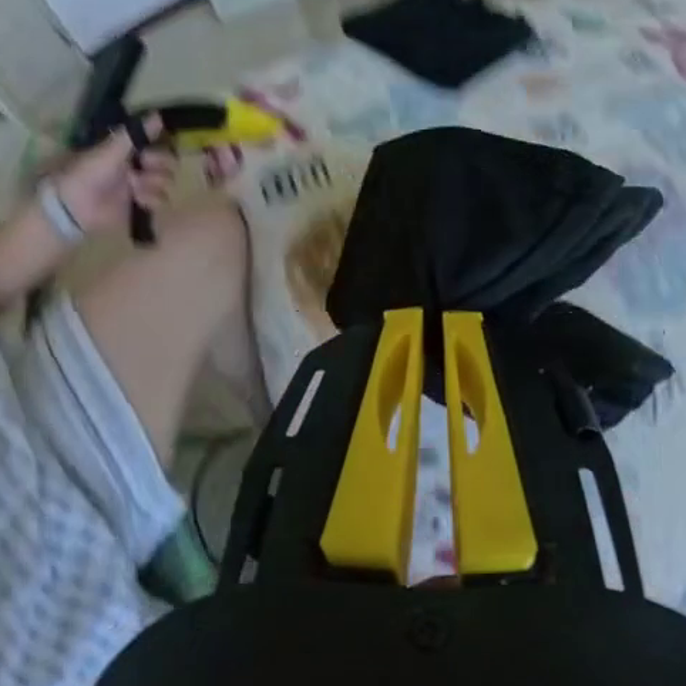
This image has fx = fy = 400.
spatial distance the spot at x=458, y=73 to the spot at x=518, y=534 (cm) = 57.4
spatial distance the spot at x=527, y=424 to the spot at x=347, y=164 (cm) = 44.8
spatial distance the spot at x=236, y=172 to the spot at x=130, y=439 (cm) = 35.1
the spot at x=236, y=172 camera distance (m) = 0.502
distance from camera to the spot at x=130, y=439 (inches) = 13.3
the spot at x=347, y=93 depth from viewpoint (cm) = 50.4
